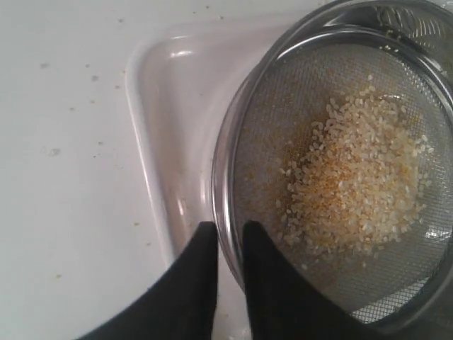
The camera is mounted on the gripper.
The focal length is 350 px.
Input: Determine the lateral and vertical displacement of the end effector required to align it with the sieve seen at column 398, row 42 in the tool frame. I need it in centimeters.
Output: 11.0 to the right; 6.0 up
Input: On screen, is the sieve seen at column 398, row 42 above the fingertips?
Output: yes
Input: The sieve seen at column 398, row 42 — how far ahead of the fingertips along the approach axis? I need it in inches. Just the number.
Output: 5.4
